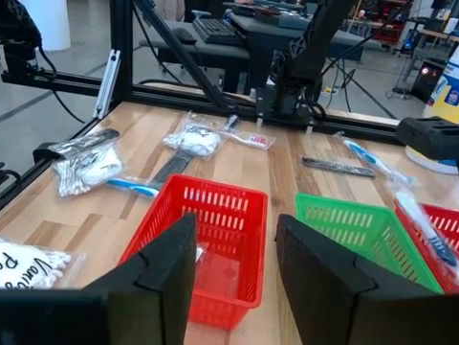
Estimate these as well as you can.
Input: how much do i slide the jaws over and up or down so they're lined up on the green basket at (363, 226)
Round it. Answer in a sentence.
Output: For the TCP to aim directly at the green basket, the required in-plane correction is 17 centimeters to the right and 13 centimeters down.
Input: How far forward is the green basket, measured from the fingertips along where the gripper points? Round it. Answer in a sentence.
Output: Along the gripper's pointing direction, the green basket lies ahead of the fingertips by 22 centimeters.
